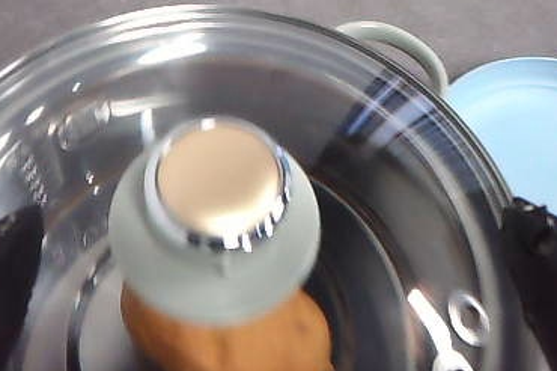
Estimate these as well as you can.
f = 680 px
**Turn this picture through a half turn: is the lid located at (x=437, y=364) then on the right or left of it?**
left

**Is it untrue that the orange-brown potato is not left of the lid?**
yes

